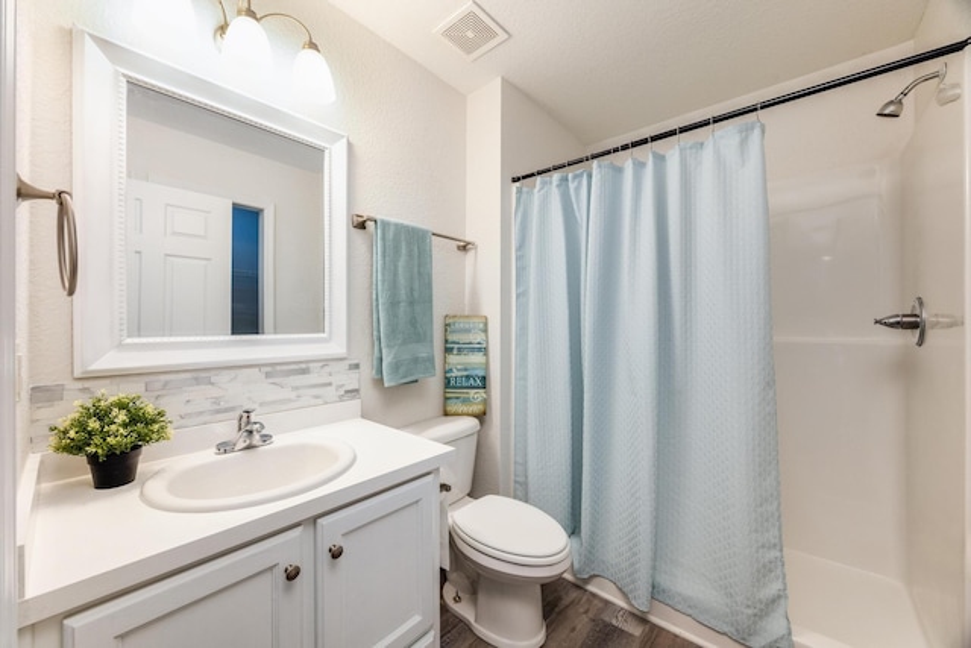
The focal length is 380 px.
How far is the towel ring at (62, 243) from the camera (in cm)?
62.3
